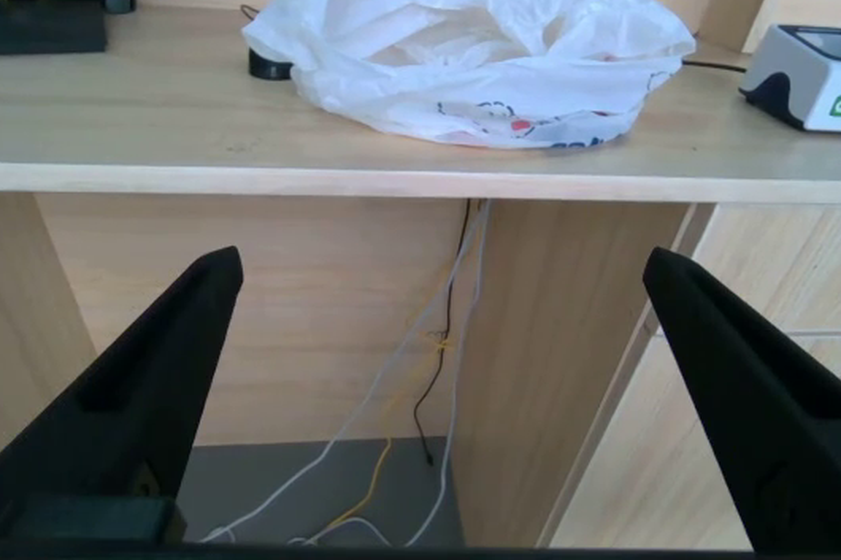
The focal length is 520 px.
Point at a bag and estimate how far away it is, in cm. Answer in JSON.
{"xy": [435, 83], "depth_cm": 33.2}
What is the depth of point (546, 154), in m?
0.371
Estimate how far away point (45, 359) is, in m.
0.854
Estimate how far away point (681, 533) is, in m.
0.690
